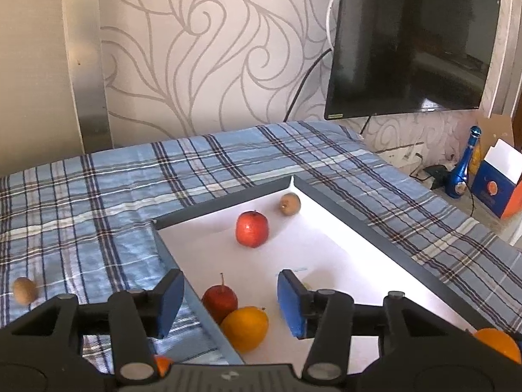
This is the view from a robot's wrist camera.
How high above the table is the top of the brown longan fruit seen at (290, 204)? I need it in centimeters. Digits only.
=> 2.1
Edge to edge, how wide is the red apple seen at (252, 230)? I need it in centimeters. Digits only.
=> 3.2
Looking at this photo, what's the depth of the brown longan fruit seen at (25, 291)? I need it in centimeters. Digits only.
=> 23.7
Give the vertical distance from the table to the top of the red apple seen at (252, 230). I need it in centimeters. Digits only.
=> 3.4
